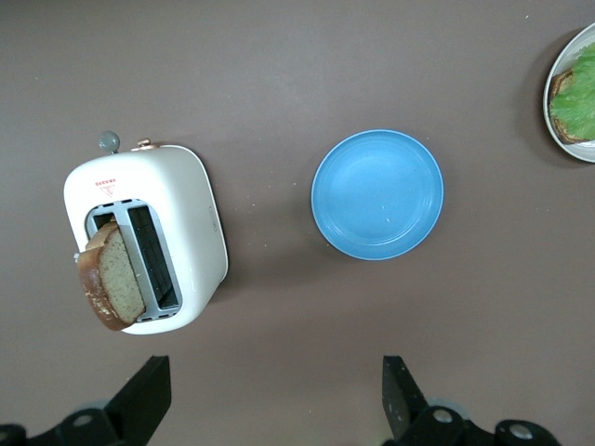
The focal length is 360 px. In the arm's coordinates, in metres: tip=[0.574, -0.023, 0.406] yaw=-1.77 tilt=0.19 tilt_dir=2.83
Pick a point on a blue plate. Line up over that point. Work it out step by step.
Blue plate: pixel (377, 194)
Going straight down, the gripper lands at: (299, 193)
Offset right in the image ≈ 0.120 m
Offset up in the image ≈ -0.003 m
Image right, in the arm's axes = (cos(yaw), sin(yaw)) = (cos(-1.77), sin(-1.77)) = (-0.198, -0.980)
Image up, in the arm's axes = (-sin(yaw), cos(yaw)) = (0.980, -0.198)
Move = offset right × image right + offset up × image up = 0.120 × (-0.198, -0.980) + (-0.003) × (0.980, -0.198) = (-0.027, -0.117) m
New position = tip + move = (0.574, -0.023) + (-0.027, -0.117) = (0.547, -0.140) m
Distance to move = √((-0.027)² + (-0.117)²) = 0.120 m
Lined up to begin with (within 0.02 m)? 0.120 ≥ 0.02, so no
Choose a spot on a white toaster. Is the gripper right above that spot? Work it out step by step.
White toaster: pixel (190, 200)
Going straight down, the gripper lands at: (299, 193)
Offset right in the image ≈ -0.135 m
Offset up in the image ≈ 0.015 m
Image right, in the arm's axes = (cos(yaw), sin(yaw)) = (cos(-1.77), sin(-1.77)) = (-0.198, -0.980)
Image up, in the arm's axes = (-sin(yaw), cos(yaw)) = (0.980, -0.198)
Move = offset right × image right + offset up × image up = -0.135 × (-0.198, -0.980) + 0.015 × (0.980, -0.198) = (0.041, 0.129) m
New position = tip + move = (0.574, -0.023) + (0.041, 0.129) = (0.615, 0.106) m
Distance to move = √(0.041² + 0.129²) = 0.135 m
Lined up (within 0.02 m)? 0.135 ≥ 0.02, so no
